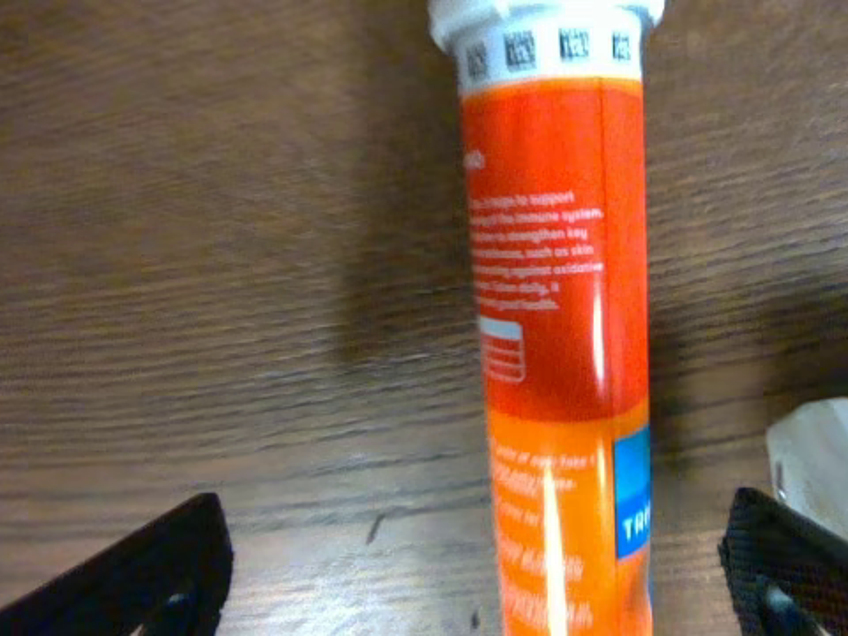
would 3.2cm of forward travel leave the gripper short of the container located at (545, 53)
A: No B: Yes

A

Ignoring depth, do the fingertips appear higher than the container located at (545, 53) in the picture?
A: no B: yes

A

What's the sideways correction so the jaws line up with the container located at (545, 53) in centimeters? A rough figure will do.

Right by 1cm.

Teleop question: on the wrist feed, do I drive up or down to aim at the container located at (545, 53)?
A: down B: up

B

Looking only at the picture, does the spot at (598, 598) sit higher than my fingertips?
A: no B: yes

A

